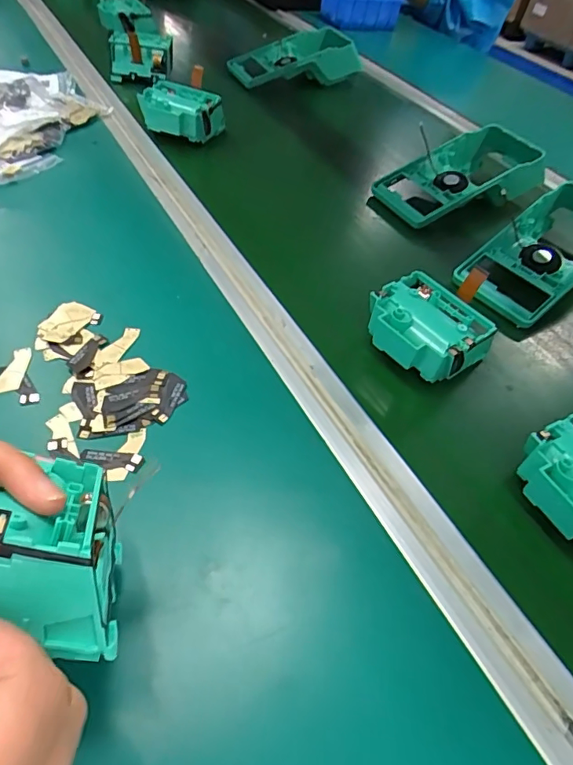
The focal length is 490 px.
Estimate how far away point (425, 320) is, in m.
0.331
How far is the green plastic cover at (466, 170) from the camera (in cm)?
50.7
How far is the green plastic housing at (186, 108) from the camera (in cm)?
54.7
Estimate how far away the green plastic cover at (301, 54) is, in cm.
71.5
